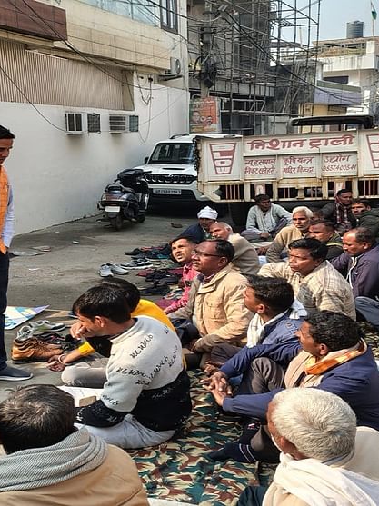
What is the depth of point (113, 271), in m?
7.572
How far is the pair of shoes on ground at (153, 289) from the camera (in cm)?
665.6
